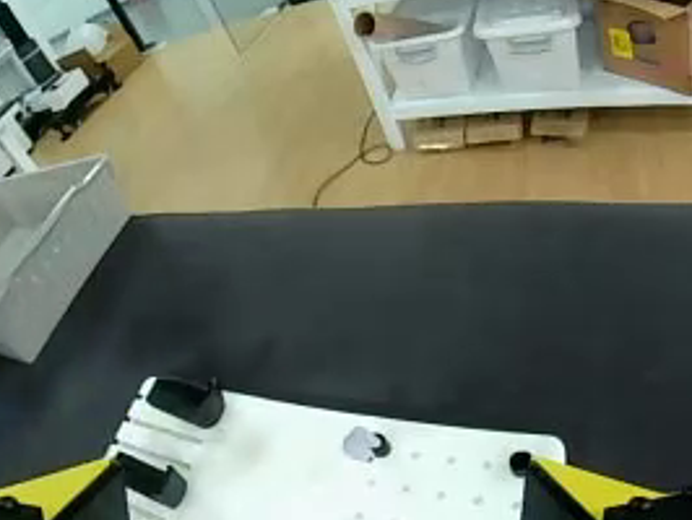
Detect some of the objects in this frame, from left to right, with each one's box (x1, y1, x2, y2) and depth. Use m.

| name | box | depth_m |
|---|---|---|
| cardboard box | [57, 23, 143, 83] | 3.742 |
| cardboard box | [406, 117, 466, 151] | 1.746 |
| cardboard box | [466, 112, 523, 146] | 1.665 |
| cardboard box | [528, 109, 591, 140] | 1.546 |

